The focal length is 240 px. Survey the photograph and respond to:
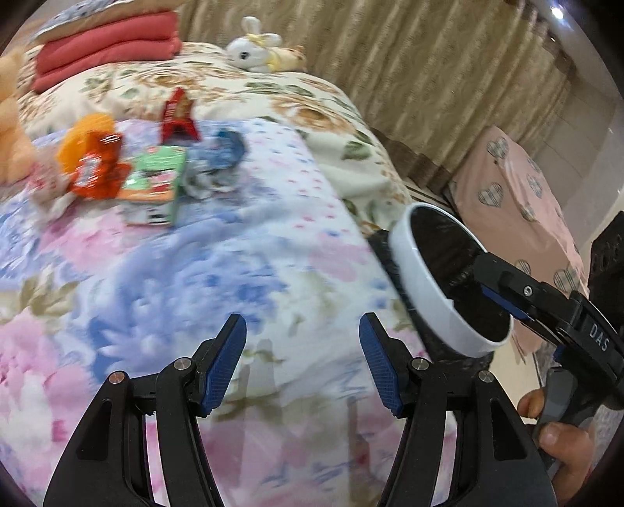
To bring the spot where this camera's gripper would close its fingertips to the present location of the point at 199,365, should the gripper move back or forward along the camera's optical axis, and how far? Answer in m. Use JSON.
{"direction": "back", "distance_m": 0.055}

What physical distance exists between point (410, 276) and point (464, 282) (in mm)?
185

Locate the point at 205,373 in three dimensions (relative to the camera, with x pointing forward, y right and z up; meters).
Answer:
(0.071, -0.033, -0.040)

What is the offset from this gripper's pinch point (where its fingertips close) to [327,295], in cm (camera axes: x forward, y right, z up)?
(5.6, 2.2, 0.4)

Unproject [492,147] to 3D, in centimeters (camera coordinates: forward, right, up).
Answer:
(119.7, 140.0, 79.4)

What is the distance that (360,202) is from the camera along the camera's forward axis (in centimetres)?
47.9

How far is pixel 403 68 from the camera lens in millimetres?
1071

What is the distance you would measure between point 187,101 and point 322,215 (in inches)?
9.50

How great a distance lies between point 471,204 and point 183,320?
1879 millimetres

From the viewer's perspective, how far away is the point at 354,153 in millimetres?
424

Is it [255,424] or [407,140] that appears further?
[407,140]

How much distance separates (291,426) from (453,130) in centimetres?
193.0

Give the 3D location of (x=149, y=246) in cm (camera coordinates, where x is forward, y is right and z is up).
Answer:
(15.4, -11.2, 0.8)

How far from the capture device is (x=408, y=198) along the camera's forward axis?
1.668 ft

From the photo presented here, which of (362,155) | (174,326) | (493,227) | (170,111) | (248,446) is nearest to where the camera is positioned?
(248,446)

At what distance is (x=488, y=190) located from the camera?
124.9cm

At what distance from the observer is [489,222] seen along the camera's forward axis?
123.6 cm

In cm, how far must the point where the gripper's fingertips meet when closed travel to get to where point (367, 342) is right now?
4.1

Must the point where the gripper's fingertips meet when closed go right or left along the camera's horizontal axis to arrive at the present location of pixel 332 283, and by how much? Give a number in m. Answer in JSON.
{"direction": "right", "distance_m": 0.026}

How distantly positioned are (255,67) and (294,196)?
62.2cm

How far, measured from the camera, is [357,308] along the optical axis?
0.608 feet

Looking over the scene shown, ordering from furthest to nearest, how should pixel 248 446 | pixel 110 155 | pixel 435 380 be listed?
pixel 110 155
pixel 248 446
pixel 435 380

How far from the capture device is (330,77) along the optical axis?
115.2 centimetres

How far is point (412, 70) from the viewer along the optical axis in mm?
1072

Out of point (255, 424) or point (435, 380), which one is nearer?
point (435, 380)

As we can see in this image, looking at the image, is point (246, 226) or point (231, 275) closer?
point (231, 275)

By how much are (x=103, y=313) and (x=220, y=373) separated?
0.351 feet
